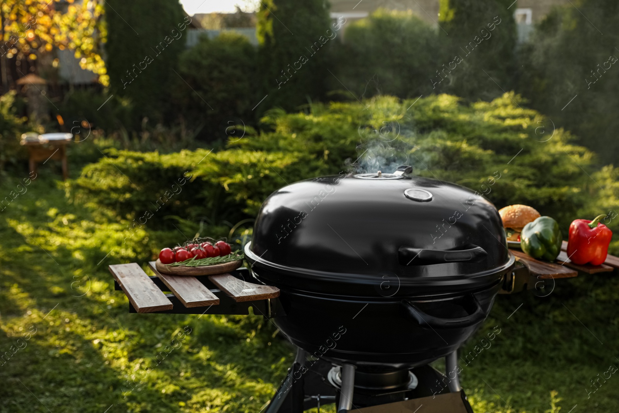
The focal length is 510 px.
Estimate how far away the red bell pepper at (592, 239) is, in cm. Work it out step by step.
Opposite edges: (599, 215), (598, 265)
Physical span: about 23.9 cm
Apparent span = sqrt((599 - 598)^2 + (265 - 215)^2) = 50 px
Depth = focal length * physical span / apparent span = 510 * 23.9 / 50 = 243.8 cm
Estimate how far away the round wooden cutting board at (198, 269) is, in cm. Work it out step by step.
Opposite edges: (155, 267), (239, 267)
Physical span: about 36.8 cm
Apparent span = 239 - 155 = 84 px
Depth = focal length * physical span / apparent span = 510 * 36.8 / 84 = 223.4 cm
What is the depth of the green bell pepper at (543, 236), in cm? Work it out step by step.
Opposite edges: (545, 216), (546, 260)
Physical span: about 21.6 cm
Apparent span = sqrt((546 - 545)^2 + (260 - 216)^2) = 44 px
Depth = focal length * physical span / apparent span = 510 * 21.6 / 44 = 250.4 cm
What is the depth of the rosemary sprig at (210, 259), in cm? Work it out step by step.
Opposite edges: (172, 266), (243, 254)
Physical span: about 32.6 cm
Apparent span = sqrt((243 - 172)^2 + (266 - 254)^2) = 72 px
Depth = focal length * physical span / apparent span = 510 * 32.6 / 72 = 230.9 cm
